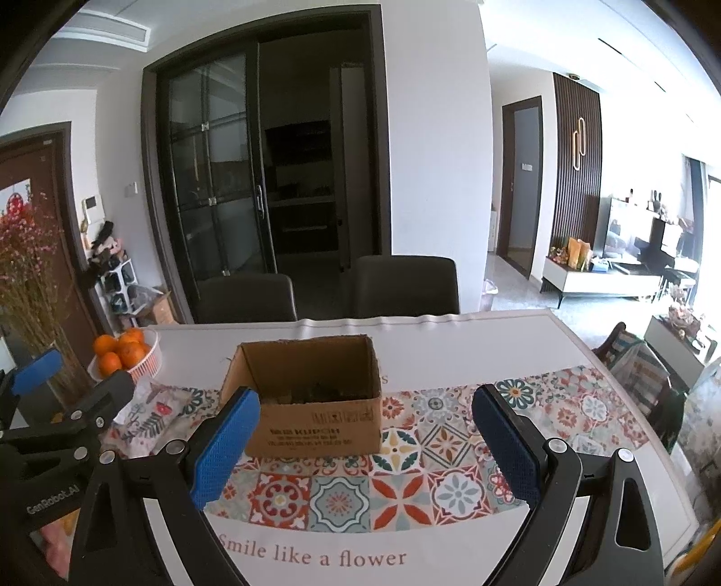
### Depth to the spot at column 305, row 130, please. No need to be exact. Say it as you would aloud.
Two thousand seven hundred nine millimetres.

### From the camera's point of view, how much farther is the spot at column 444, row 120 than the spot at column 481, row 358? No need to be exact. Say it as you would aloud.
Five hundred sixty-six millimetres.

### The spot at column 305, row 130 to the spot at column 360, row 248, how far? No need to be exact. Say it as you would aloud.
Two thousand fifty-seven millimetres.

